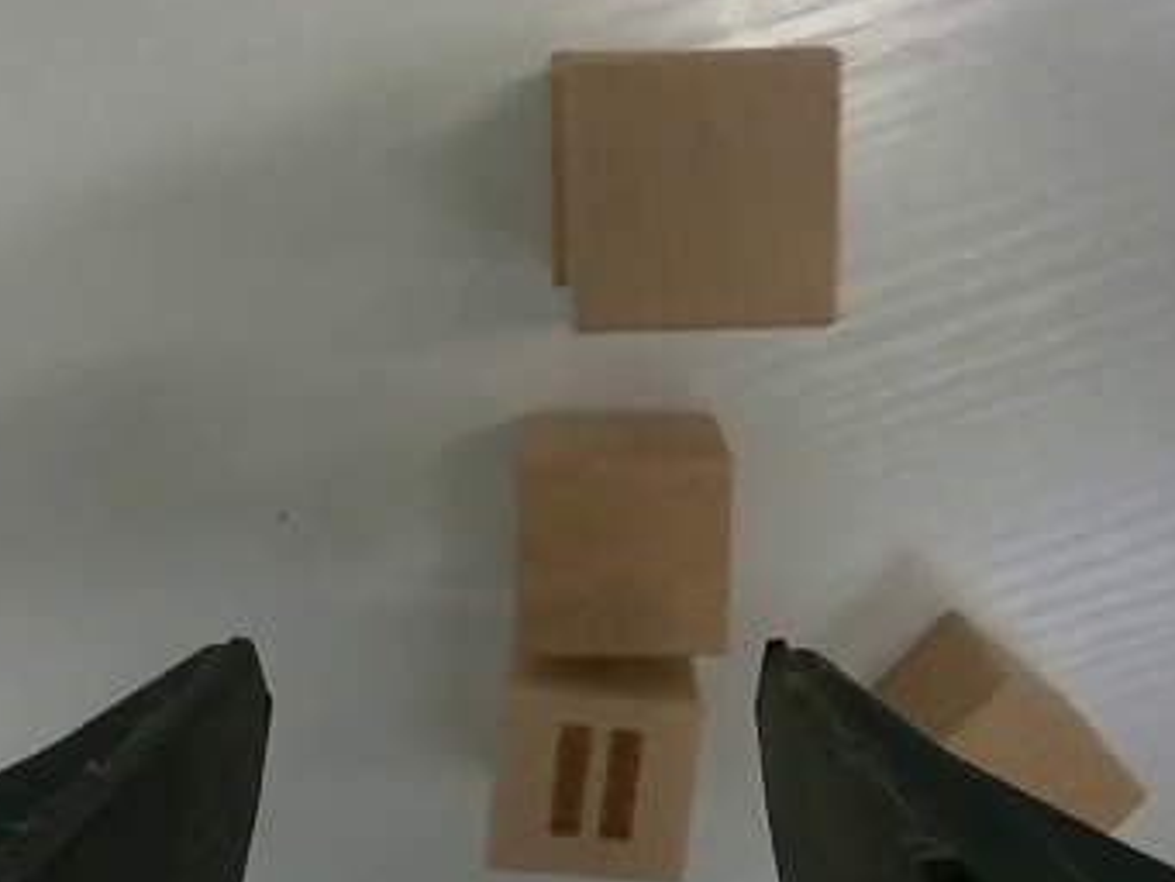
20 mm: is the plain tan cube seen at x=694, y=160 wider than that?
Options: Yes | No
Yes
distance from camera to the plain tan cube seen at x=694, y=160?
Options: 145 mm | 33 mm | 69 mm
145 mm
